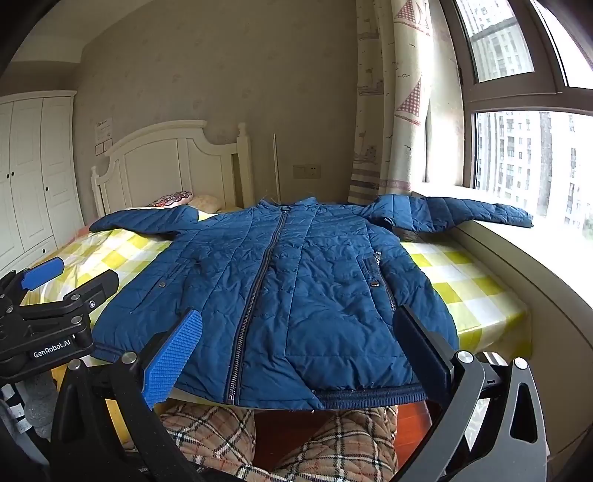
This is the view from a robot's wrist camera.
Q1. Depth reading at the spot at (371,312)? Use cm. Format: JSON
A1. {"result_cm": 24.3}

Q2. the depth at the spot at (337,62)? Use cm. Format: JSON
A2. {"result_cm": 107.6}

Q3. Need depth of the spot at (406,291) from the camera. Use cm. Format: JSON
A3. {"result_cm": 27.3}

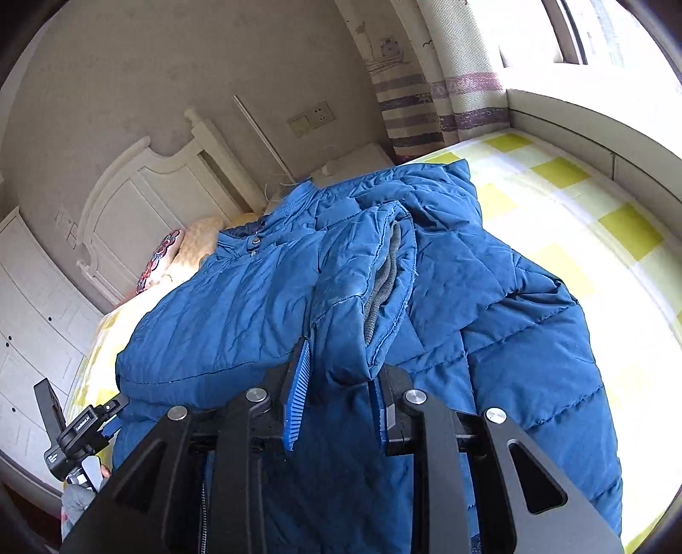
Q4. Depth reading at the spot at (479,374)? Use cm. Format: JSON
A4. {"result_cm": 11.1}

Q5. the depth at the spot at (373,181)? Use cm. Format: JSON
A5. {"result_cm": 29.4}

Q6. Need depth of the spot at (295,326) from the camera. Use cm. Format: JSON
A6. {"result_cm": 14.4}

